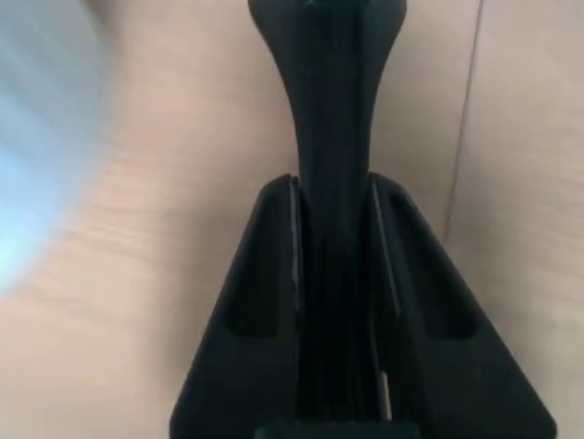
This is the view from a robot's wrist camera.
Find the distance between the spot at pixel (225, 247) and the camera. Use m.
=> 0.17 meters.
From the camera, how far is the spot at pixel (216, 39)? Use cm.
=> 19 centimeters.
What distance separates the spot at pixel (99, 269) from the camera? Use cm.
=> 17 centimeters.
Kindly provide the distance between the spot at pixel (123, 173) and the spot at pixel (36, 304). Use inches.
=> 2 inches.
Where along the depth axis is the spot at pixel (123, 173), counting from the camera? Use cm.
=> 18 centimeters.
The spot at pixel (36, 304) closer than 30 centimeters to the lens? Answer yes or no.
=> Yes.
